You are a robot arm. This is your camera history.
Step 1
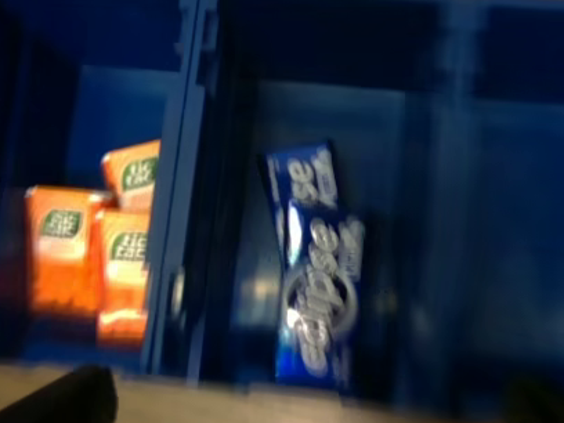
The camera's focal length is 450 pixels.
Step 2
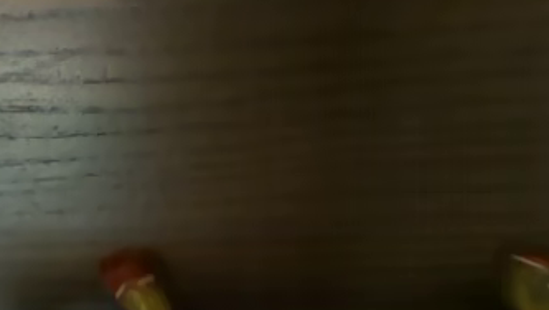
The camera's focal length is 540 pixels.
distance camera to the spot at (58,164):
10.9 cm
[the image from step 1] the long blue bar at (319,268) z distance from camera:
19.0 cm
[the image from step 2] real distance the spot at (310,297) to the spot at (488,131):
5.3 cm
